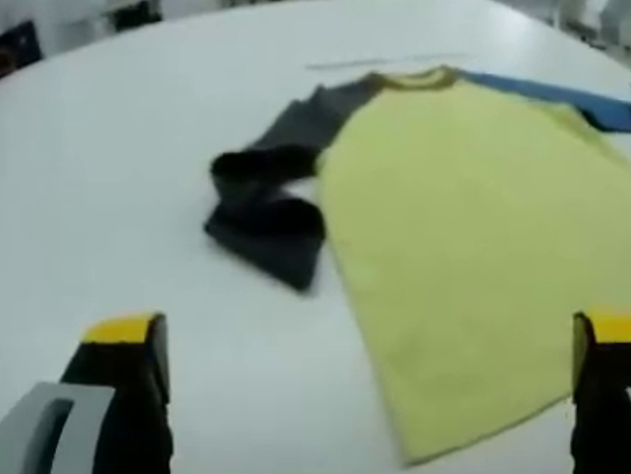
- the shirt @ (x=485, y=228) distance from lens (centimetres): 25
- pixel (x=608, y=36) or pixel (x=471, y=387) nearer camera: pixel (x=471, y=387)
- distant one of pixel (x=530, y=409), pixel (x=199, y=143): pixel (x=199, y=143)
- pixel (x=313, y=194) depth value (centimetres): 30
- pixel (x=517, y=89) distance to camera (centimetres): 40
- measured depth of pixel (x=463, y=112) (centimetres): 36
